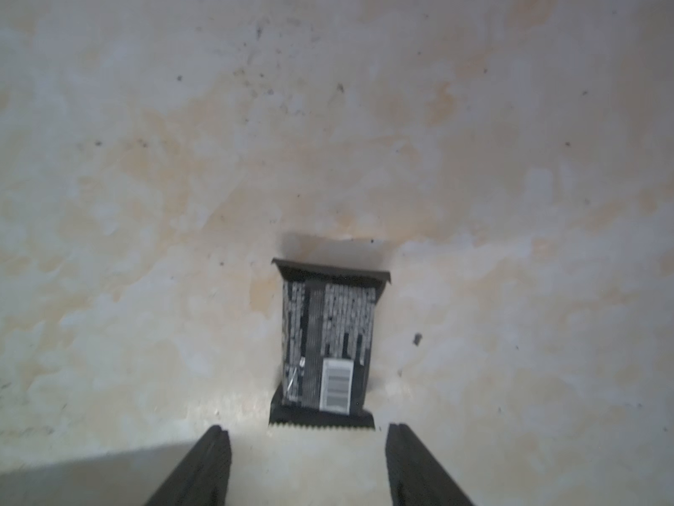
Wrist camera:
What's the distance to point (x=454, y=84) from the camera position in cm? 12.7
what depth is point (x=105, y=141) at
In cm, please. 12.1
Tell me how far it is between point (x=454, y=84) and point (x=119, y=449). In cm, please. 25.1
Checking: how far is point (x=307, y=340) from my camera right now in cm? 13.0
